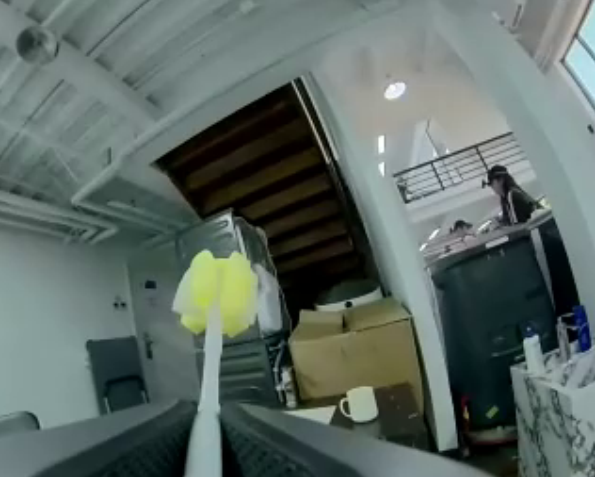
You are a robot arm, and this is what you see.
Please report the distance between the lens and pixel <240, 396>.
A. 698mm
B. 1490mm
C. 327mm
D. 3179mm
B
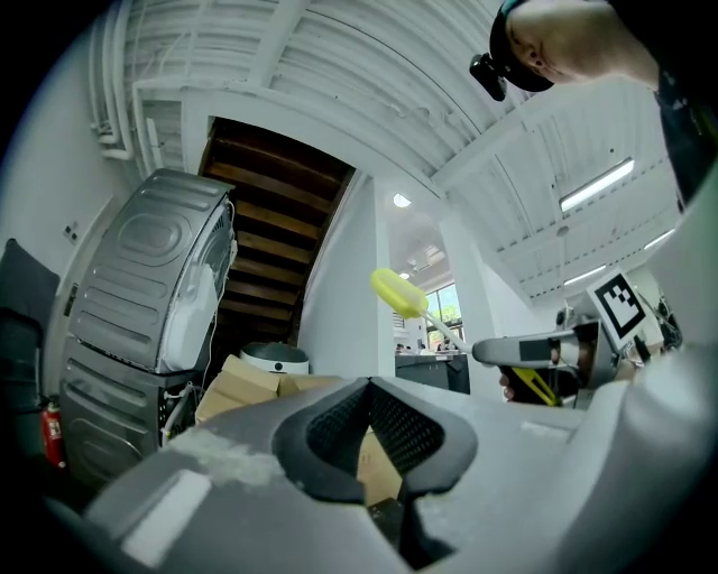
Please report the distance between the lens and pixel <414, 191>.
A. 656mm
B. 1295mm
B
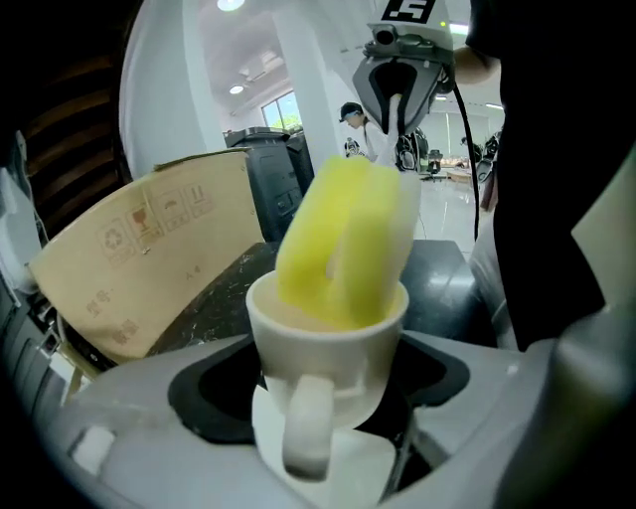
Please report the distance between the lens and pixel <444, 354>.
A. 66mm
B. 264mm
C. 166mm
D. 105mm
A
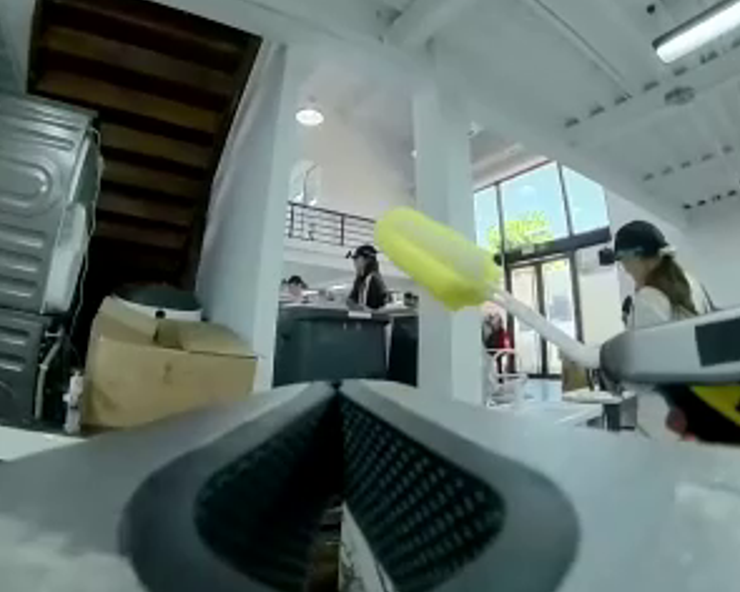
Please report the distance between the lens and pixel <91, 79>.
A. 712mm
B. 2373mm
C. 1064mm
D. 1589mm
D
